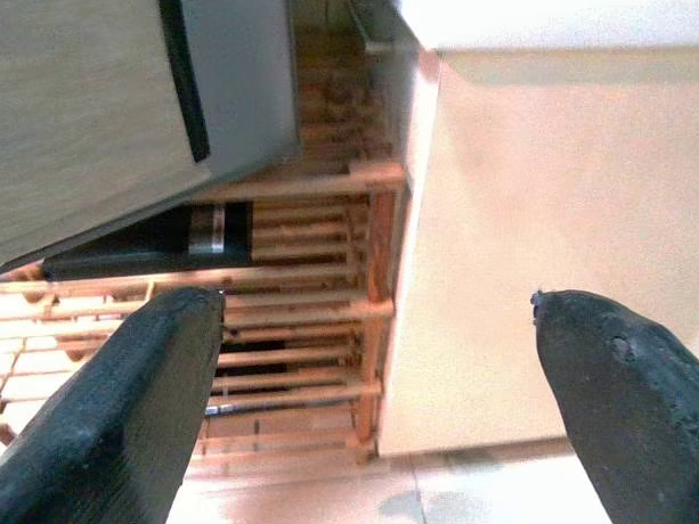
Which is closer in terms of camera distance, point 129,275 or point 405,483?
point 129,275

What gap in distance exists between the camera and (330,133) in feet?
1.642

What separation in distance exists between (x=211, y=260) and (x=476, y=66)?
1.271 feet

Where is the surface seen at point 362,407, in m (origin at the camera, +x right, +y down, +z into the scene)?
(0.020, 0.235, 0.749)

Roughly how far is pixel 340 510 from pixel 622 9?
819 millimetres

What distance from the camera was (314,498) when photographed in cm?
83.1

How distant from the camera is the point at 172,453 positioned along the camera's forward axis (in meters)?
0.076

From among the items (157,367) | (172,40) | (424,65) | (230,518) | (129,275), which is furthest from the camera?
(230,518)

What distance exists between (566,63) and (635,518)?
0.337m

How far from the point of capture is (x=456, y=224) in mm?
438

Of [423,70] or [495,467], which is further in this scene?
[495,467]

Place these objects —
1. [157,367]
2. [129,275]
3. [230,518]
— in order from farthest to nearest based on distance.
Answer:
[230,518] → [129,275] → [157,367]

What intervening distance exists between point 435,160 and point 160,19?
225 mm

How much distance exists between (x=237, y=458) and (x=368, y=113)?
67.8 cm

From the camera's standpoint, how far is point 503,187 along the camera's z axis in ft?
1.344

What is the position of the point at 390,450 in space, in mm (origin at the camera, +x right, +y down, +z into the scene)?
(71, 327, 802)

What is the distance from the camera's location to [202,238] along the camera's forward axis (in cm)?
57.7

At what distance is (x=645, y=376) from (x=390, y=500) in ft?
2.840

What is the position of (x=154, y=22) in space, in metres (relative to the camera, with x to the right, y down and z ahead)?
(-0.110, -0.135, 0.257)

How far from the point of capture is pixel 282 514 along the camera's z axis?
812 millimetres

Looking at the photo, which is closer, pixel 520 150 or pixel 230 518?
pixel 520 150

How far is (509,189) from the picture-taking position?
412 millimetres

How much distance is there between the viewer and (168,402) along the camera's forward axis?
0.072m
